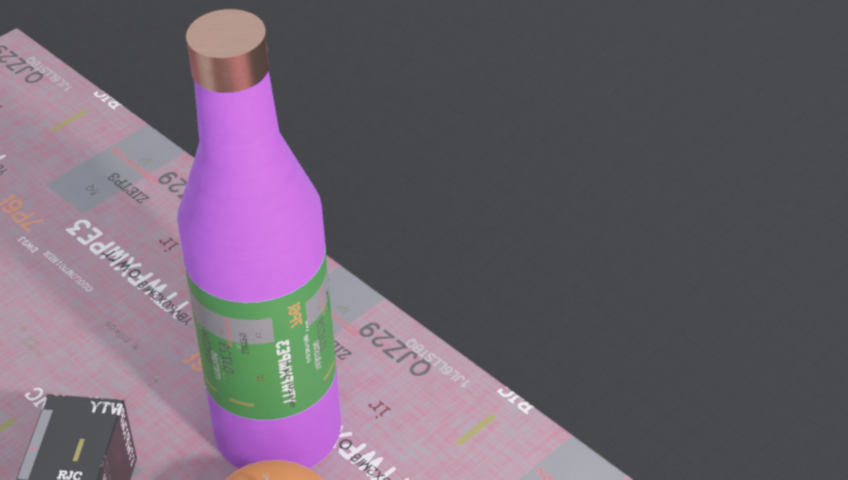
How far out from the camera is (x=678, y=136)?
2.176 m

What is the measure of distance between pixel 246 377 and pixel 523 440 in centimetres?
14.0

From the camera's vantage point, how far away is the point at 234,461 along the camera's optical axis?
2.693ft

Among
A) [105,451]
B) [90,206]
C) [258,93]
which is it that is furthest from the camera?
[90,206]

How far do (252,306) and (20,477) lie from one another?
0.129 meters

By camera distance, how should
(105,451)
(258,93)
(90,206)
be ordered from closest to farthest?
(258,93)
(105,451)
(90,206)

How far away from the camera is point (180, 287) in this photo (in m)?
0.908

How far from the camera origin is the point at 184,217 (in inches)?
28.81

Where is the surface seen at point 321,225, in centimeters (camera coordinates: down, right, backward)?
(-0.6, -4.3, -74.5)

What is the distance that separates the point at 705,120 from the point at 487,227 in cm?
32.7

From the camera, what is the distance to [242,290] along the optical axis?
0.734m

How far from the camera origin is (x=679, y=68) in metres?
2.270

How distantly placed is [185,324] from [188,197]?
0.174 m

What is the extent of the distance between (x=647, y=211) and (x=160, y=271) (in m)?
1.232

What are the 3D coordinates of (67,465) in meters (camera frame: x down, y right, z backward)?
(0.097, -0.154, -0.772)

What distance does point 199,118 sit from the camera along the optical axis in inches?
27.56

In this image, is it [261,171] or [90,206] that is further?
[90,206]

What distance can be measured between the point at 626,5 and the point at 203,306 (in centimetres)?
168.9

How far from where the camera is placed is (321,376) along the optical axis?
0.791 metres

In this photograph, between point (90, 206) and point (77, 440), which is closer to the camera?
point (77, 440)

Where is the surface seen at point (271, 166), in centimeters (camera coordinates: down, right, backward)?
(-2.9, -6.1, -71.1)

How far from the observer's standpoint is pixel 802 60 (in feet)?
7.462
